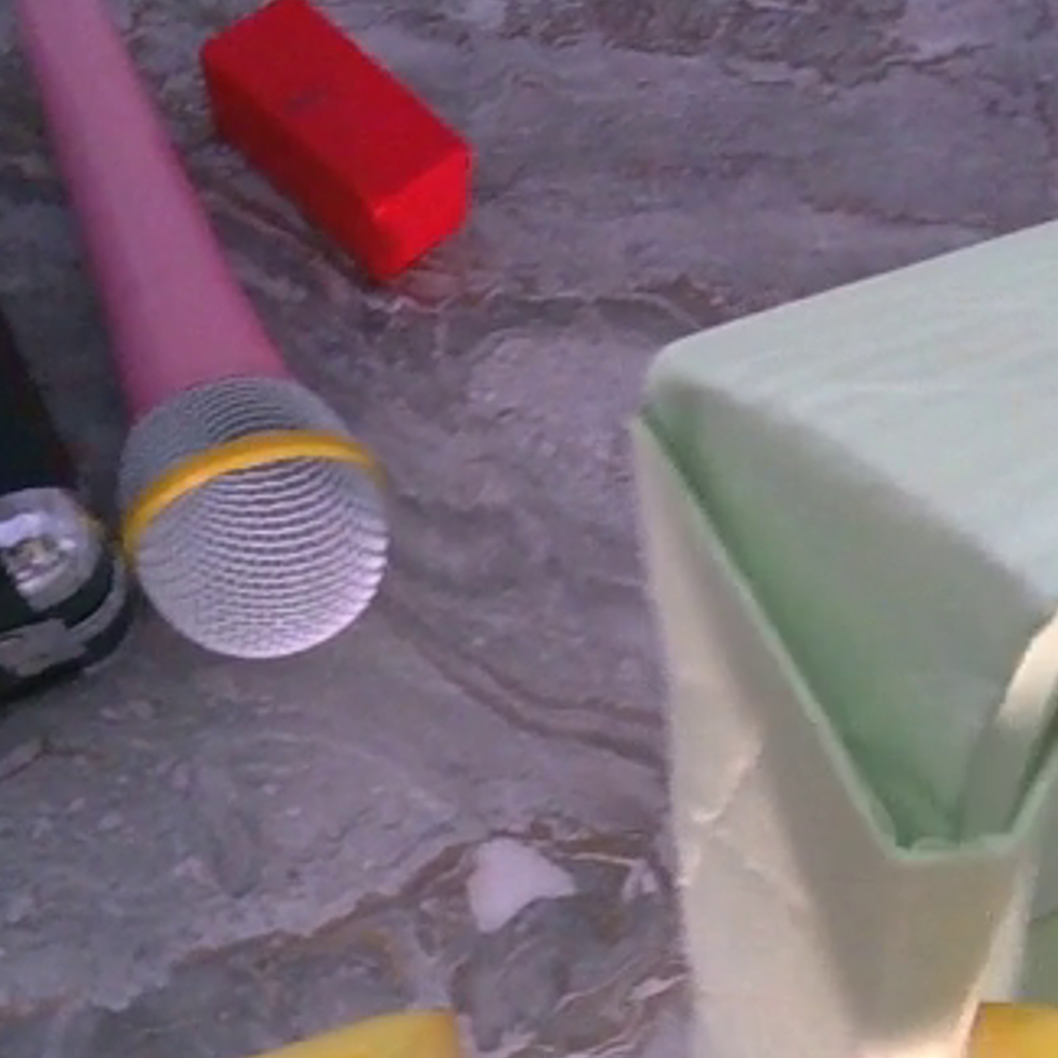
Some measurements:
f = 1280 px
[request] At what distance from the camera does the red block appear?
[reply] 29.1 centimetres.
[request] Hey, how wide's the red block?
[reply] 3.8 centimetres.
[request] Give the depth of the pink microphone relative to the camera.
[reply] 26.3 centimetres.
